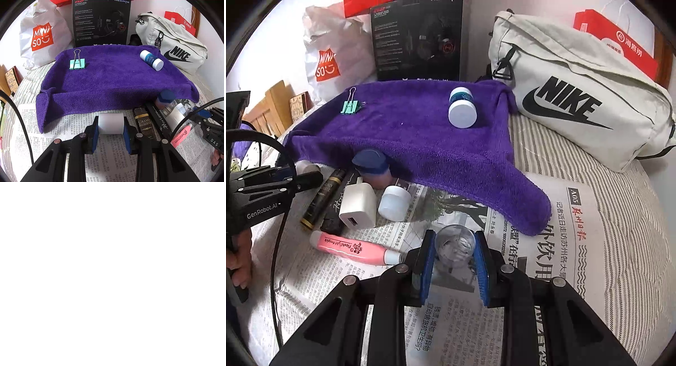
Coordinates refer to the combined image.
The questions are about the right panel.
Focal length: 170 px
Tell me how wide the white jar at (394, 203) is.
2.3 centimetres
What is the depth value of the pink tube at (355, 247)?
10.7 centimetres
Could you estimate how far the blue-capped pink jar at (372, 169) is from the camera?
13.2 centimetres
